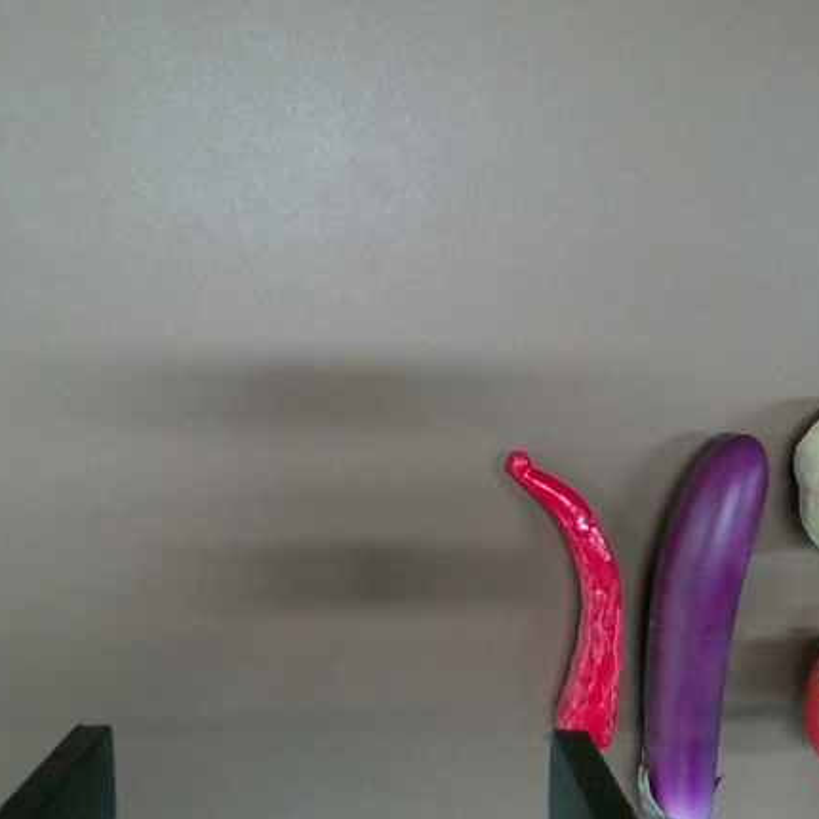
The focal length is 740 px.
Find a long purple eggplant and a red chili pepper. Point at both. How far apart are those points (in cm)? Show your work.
Long purple eggplant: at (707, 547), depth: about 33.7 cm
Red chili pepper: at (593, 684), depth: about 36.3 cm
Difference in the image plane: about 8.4 cm
Depth difference = 36.3 - 33.7 = 2.6 cm
Total distance = sqrt(difference in the image plane^2 + depth difference^2) = sqrt(8.4^2 + 2.6^2) = 8.8 cm
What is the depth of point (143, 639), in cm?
36.1
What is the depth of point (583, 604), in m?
0.361
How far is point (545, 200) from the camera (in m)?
0.322
